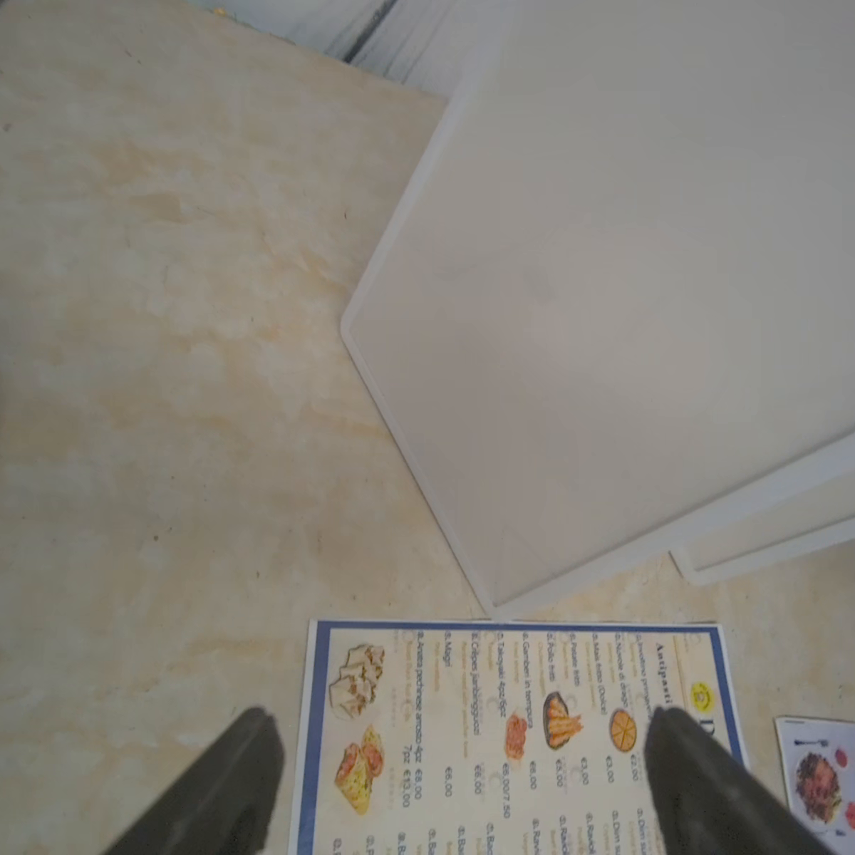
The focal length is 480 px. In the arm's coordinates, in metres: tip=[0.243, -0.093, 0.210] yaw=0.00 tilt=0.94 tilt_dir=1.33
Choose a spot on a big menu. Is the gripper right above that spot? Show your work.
Big menu: pixel (486, 739)
Where the gripper would land: (338, 701)
Offset right in the picture ≈ 0.087 m
Offset up in the picture ≈ -0.019 m
Picture right, in the arm's axes = (cos(yaw), sin(yaw)) = (cos(0.00), sin(0.00)) = (1.000, 0.000)
Picture up, in the arm's axes = (-sin(yaw), cos(yaw)) = (0.000, 1.000)
Move = offset right × picture right + offset up × picture up = 0.087 × (1.000, 0.000) + (-0.019) × (0.000, 1.000) = (0.087, -0.019) m
New position = tip + move = (0.243, -0.093) + (0.087, -0.019) = (0.330, -0.112) m
Length of the move = √(0.087² + (-0.019)²) = 0.089 m
Lined up (within 0.02 m)? 0.089 ≥ 0.02, so no
